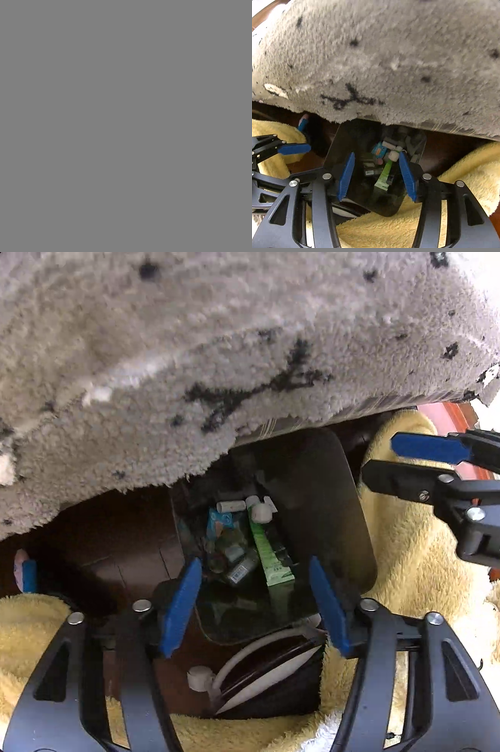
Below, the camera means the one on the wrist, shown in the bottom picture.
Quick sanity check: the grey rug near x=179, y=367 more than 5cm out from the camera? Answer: yes
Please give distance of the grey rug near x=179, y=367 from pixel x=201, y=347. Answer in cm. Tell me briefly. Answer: 1.3cm
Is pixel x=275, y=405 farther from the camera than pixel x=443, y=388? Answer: no
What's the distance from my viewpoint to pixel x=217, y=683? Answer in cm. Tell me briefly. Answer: 30.3cm, roughly.
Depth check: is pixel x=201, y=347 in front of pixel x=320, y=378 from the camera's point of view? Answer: yes
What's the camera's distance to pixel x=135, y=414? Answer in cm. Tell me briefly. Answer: Maybe 10.0cm.
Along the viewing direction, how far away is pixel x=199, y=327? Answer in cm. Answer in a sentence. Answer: It's about 7.3cm away.
